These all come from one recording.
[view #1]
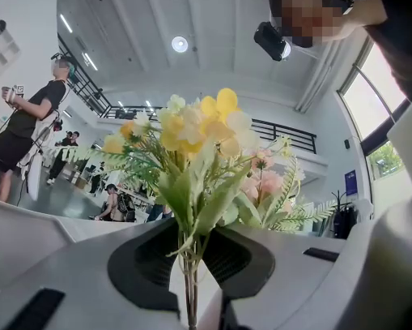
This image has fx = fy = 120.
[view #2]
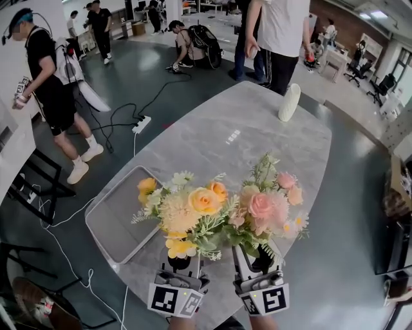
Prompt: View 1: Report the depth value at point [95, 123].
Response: 3.41m

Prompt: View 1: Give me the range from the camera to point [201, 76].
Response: 4.21m

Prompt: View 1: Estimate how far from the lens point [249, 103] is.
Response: 3.80m

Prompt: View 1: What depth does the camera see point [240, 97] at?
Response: 3.91m

